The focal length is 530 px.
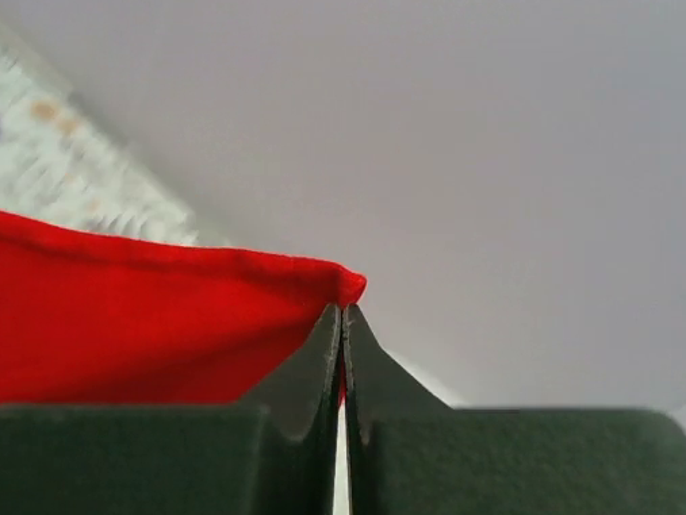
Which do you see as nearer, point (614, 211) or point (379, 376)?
point (379, 376)

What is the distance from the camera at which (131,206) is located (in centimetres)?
76.1

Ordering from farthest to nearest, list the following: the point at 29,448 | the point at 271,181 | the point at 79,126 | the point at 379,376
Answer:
1. the point at 79,126
2. the point at 271,181
3. the point at 379,376
4. the point at 29,448

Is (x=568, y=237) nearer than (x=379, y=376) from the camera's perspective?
No

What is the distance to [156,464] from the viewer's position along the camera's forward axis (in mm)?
32

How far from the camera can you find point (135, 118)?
81.1 cm

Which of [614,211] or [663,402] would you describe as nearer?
[614,211]

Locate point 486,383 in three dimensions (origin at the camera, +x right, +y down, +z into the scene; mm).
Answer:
(200, 175, 741)

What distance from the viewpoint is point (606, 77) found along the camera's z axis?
0.504m

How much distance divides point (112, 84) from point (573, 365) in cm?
76.6

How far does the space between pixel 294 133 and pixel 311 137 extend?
0.026 metres

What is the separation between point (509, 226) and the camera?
0.622 metres

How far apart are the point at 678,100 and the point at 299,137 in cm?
42.5

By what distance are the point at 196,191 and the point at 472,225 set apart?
42.8 centimetres

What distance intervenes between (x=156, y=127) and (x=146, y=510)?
84.4cm

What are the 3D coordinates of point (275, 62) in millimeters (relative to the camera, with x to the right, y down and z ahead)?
(-85, -244, 660)

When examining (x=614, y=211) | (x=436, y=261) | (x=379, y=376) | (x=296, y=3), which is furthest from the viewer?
(x=436, y=261)

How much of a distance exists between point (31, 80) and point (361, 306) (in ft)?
2.036

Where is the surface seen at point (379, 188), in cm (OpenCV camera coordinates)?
(4.7, -8.8, 67.6)

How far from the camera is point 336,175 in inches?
27.39

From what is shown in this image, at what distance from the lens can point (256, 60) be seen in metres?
0.670

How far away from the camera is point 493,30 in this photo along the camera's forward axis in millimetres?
530

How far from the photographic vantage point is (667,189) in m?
0.525
